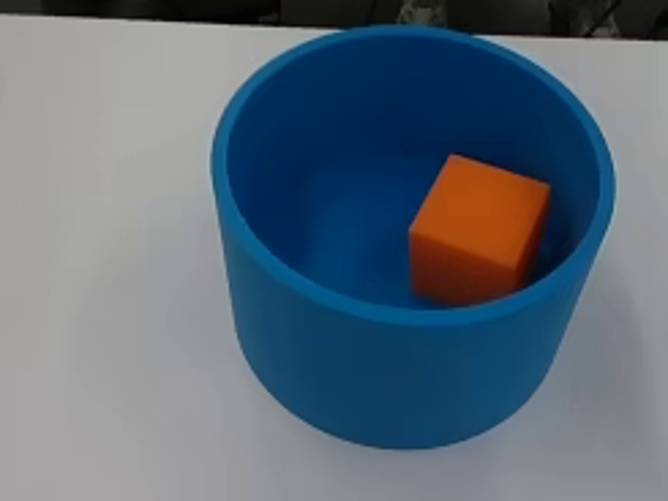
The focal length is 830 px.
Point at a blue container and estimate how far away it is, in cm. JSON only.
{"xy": [355, 358], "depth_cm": 31.0}
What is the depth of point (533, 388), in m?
0.374
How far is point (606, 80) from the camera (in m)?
0.533
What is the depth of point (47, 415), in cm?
36.4
